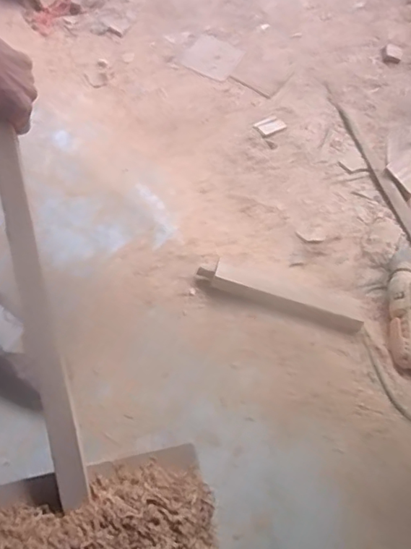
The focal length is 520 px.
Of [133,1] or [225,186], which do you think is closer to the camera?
[225,186]

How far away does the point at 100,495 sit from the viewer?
24.22 inches

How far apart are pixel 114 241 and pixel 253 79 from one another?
56.5cm

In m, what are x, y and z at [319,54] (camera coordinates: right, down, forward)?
(0.273, -0.526, 1.228)

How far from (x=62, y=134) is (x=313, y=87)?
0.591 meters

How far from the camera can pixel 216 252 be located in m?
0.916

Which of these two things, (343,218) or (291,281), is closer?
(291,281)

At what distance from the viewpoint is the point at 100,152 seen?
1006 mm

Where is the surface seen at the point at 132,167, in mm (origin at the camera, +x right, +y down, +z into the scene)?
(-142, -208, 998)

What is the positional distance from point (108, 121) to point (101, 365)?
21.66 inches

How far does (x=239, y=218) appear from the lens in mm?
997

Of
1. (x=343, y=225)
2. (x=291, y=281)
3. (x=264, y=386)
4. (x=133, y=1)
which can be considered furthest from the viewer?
(x=133, y=1)

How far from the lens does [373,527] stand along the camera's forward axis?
725 mm

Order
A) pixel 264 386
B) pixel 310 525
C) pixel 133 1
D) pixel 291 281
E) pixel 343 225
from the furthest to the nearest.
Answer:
1. pixel 133 1
2. pixel 343 225
3. pixel 291 281
4. pixel 264 386
5. pixel 310 525

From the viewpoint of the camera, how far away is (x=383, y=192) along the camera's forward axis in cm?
107.5

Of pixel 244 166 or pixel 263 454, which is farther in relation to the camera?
pixel 244 166

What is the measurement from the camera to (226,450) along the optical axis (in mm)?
769

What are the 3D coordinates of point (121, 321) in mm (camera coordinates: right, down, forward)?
(-132, 74, 822)

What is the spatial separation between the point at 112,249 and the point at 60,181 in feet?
0.556

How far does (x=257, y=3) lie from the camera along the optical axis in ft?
4.306

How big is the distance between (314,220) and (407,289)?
217 millimetres

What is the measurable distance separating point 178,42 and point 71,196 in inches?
21.64

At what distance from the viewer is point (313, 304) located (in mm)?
865
